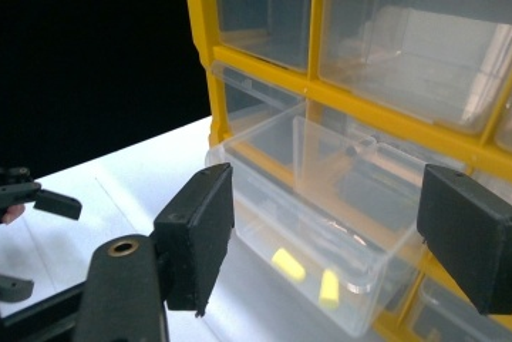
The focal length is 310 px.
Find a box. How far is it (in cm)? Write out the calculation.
Position in the image: (418, 54)
Edge pixels: (320, 62), (508, 67)
Size in the image = sqrt((508 - 320)**2 + (67 - 62)**2) = 188 px
Real size ~ 11.3 cm
Distance = focal length * real size / size in the image = 310 * 11.3 / 188 = 18.6 cm
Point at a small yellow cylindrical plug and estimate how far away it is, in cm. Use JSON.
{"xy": [285, 261], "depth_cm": 19.4}
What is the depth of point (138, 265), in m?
0.061
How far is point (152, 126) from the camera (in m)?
1.078
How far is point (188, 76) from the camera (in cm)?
109.8
